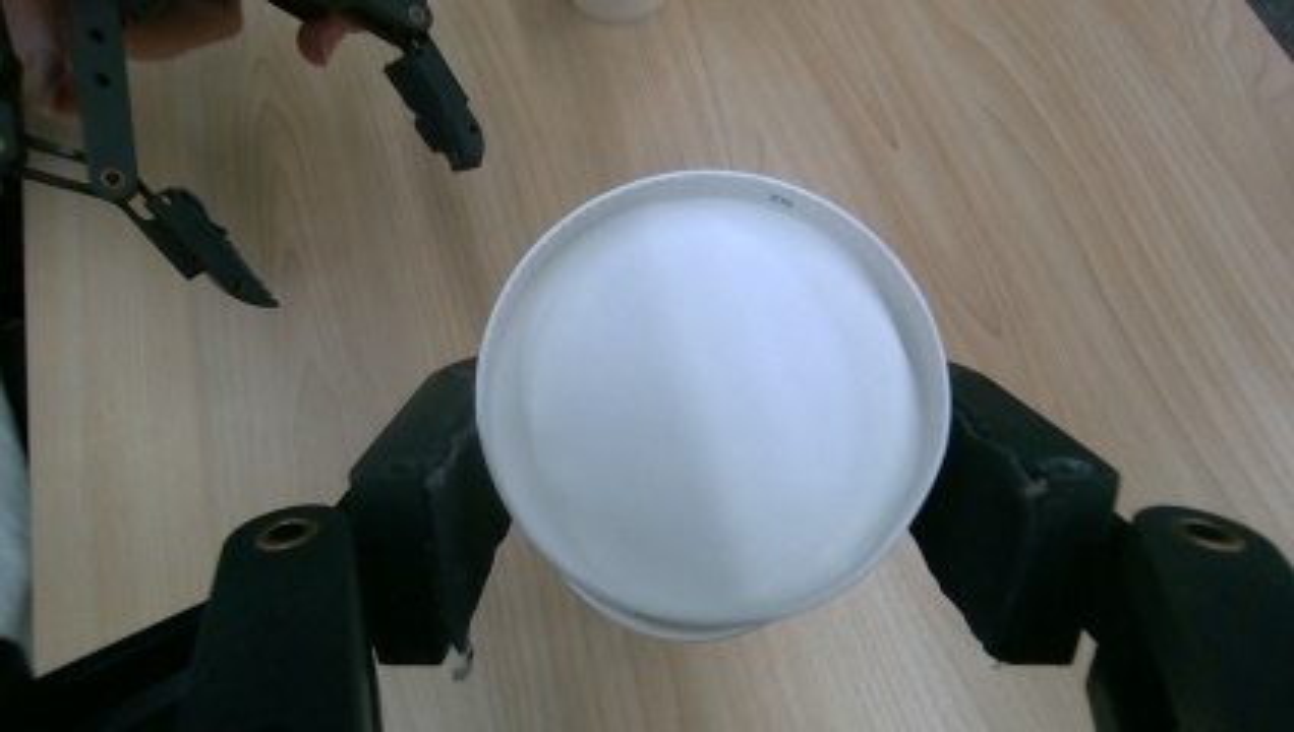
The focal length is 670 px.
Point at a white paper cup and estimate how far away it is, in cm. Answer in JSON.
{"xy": [712, 370], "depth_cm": 8.0}
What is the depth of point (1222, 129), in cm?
29.8
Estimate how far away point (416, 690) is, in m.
0.248
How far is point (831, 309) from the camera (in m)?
0.082
